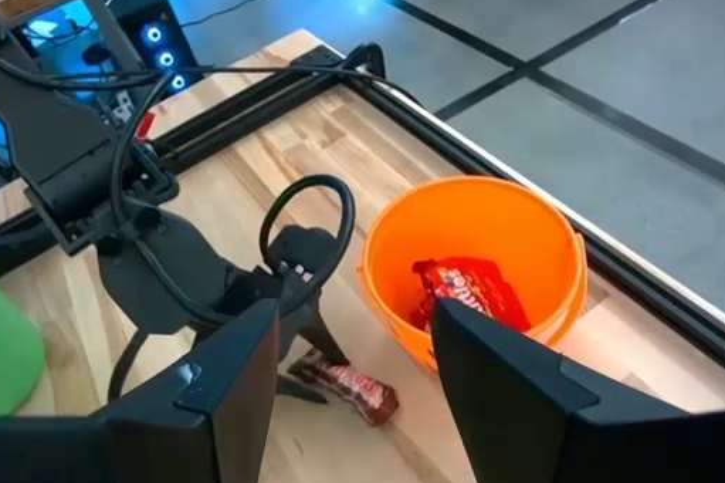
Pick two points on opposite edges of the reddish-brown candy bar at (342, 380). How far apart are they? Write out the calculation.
Actual size ≈ 9.1 cm
Opposite edges: (303, 356), (393, 413)
Apparent size = √((393 − 303)² + (413 − 356)²) = 107 px
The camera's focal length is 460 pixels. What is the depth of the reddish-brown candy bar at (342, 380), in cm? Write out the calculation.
Depth = focal length × actual size ÷ apparent size = 460 × 9.1 ÷ 107 = 39.1 cm
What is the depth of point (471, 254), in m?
0.412
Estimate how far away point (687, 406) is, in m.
0.340
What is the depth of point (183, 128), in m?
0.653
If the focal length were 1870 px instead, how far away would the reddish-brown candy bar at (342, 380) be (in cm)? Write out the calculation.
Depth = focal length × actual size ÷ apparent size = 1870 × 9.1 ÷ 107 = 159.0 cm
